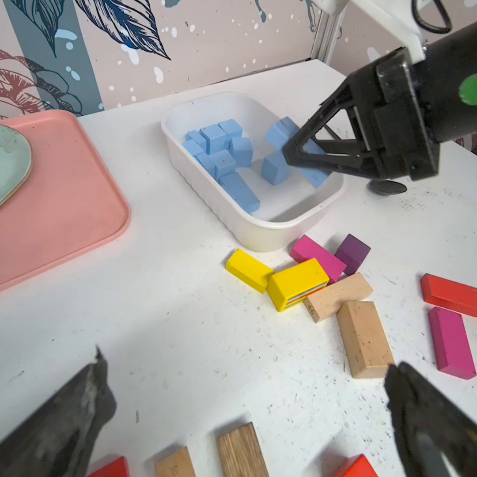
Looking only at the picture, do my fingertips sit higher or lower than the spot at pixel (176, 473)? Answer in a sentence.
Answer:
The fingertips are higher in the picture.
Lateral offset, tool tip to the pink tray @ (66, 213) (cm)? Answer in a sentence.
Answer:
I need to move sideways to line up with the pink tray @ (66, 213), and the move is 21.3 cm to the left.
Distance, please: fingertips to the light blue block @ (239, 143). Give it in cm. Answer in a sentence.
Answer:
The distance separating the light blue block @ (239, 143) from the fingertips is 37.4 cm.
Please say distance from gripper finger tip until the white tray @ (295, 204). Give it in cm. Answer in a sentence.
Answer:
The white tray @ (295, 204) is located 33.5 cm from the end effector's fingertips.
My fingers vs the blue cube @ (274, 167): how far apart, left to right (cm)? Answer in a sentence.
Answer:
The lateral offset of the blue cube @ (274, 167) from the gripper fingertips is 4.3 cm to the right.
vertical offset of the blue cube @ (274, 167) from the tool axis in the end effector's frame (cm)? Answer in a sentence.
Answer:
The TCP, moving up or down in gripper coordinates to center on the blue cube @ (274, 167), needs to go 5.6 cm down.
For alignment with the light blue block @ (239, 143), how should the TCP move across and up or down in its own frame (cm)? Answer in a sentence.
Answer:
Aligning the claw with the light blue block @ (239, 143) in the gripper's frame takes 0.8 cm to the left and 3.4 cm down.
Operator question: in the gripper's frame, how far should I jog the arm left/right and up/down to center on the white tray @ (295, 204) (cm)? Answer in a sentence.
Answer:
To line the gripper up with the white tray @ (295, 204) in its own frame, it should move 7.1 cm to the right and 9.9 cm down.
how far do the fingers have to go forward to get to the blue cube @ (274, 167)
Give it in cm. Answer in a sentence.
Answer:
The remaining forward travel before the fingers are even with the blue cube @ (274, 167) is 33.7 cm.
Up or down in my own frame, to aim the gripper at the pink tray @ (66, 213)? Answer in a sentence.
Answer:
For pointing at the pink tray @ (66, 213), the required vertical shift in the tool frame is down.
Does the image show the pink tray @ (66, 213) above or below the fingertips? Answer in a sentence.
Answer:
The pink tray @ (66, 213) appears above the fingertips in the image.
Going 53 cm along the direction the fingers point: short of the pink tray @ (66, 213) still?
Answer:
No.
